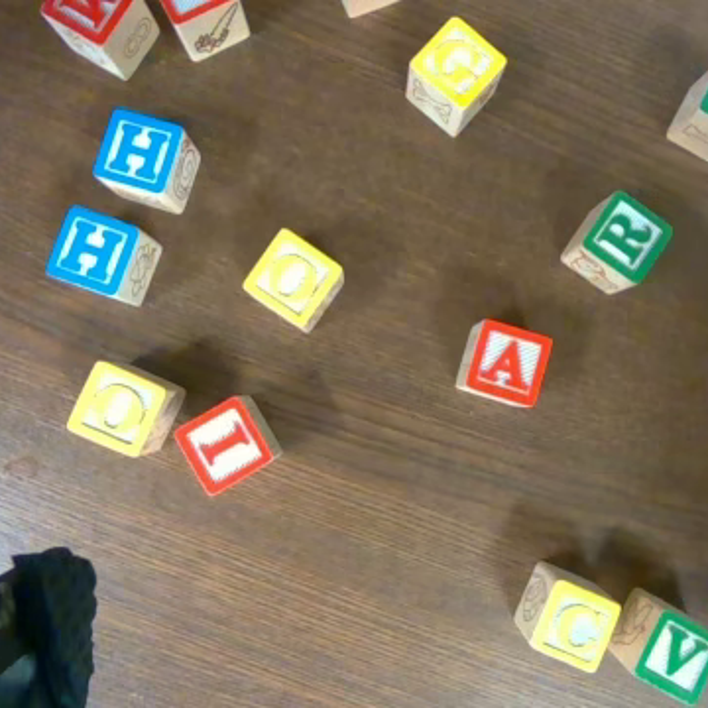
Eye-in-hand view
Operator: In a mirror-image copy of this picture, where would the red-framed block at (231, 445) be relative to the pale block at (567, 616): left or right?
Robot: right
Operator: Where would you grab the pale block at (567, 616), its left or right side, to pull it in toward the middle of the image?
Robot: left
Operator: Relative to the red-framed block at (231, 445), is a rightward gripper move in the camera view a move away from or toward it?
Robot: away from
